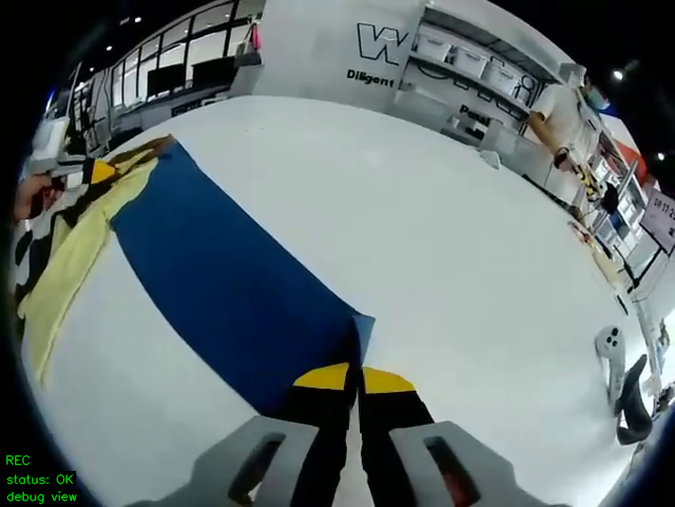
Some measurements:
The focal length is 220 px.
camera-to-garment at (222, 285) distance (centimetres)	13.4
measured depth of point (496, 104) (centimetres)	157.7
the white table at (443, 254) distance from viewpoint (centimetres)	21.1
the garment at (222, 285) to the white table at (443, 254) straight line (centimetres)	19.8
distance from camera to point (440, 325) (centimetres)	15.4
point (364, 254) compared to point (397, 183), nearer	point (364, 254)
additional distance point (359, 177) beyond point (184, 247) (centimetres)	13.6
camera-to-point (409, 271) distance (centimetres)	18.5
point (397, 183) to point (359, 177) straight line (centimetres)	5.6
